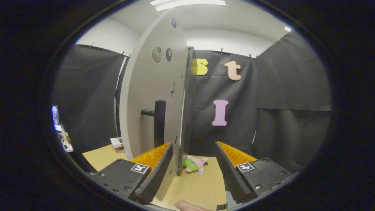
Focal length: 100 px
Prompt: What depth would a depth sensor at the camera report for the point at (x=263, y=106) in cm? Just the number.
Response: 74.9

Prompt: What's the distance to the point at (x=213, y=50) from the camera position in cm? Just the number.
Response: 95.4

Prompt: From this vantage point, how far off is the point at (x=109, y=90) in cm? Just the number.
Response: 93.4

